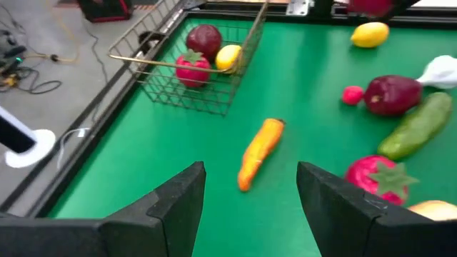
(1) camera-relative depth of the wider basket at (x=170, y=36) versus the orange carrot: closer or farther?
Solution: Farther
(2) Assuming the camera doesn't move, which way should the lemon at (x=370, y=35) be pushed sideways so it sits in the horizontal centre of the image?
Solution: Left
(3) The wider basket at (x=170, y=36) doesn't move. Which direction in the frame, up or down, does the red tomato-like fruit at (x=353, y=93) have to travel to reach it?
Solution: Up
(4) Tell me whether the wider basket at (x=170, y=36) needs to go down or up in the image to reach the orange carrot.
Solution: Down
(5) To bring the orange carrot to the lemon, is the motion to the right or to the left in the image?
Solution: Right
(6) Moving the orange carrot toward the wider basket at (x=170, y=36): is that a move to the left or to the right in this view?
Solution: Left
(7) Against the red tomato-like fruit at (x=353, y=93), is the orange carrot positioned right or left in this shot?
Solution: Left
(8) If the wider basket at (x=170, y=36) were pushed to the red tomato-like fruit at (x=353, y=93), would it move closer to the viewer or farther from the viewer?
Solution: Closer
